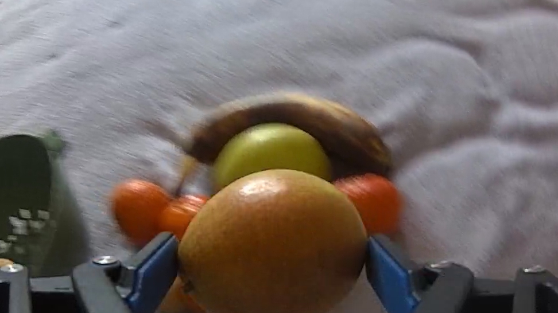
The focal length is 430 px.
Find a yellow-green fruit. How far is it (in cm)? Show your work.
Pixel: (265, 145)
Endpoints: (217, 158), (323, 150)
Span in the image = √((323 - 217)² + (158 - 150)²) = 106 px
Physical span ≈ 6.8 cm
Depth = focal length × physical span / span in the image = 430 × 6.8 / 106 = 27.6 cm
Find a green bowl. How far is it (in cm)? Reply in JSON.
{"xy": [7, 203], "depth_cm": 33.4}
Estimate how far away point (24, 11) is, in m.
0.726
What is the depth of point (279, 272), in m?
0.117
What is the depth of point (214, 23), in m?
0.459
